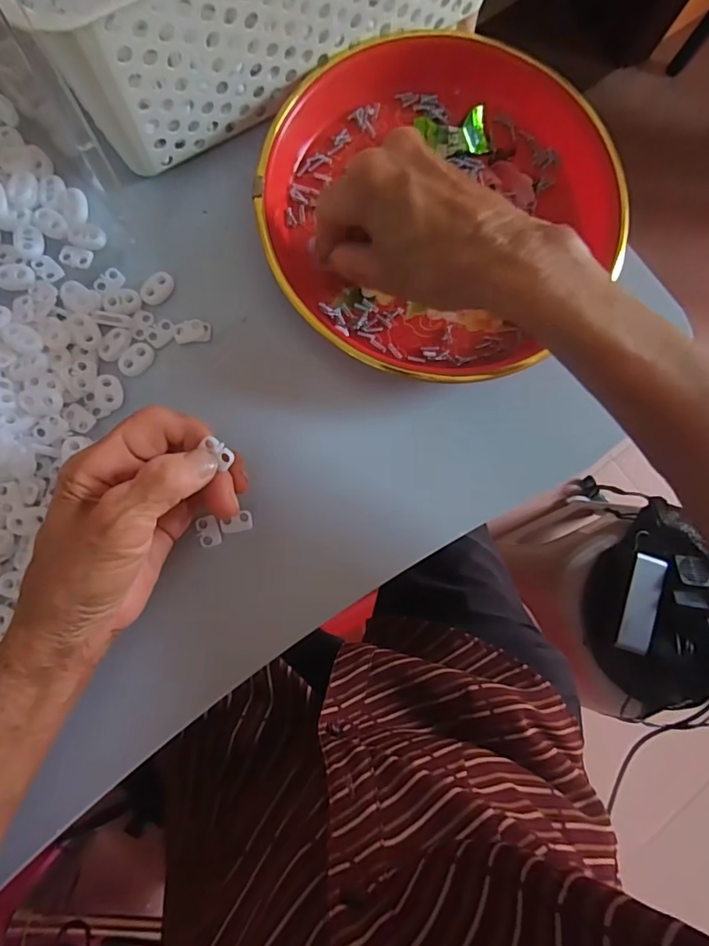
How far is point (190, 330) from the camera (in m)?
0.300
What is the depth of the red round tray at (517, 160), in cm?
30.9
